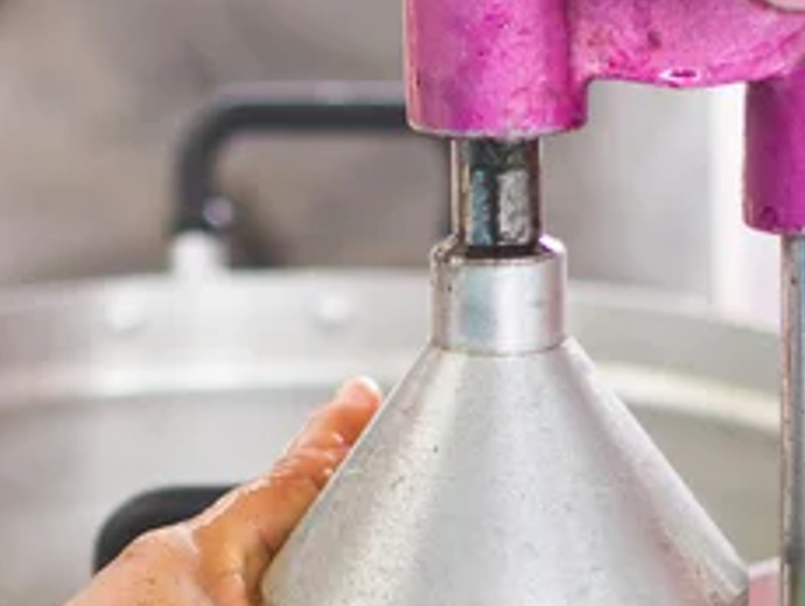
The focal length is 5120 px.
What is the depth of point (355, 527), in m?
1.294
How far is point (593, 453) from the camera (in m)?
1.289
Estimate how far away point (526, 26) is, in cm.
128.1
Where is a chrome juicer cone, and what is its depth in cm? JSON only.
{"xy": [502, 506], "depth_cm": 127.5}
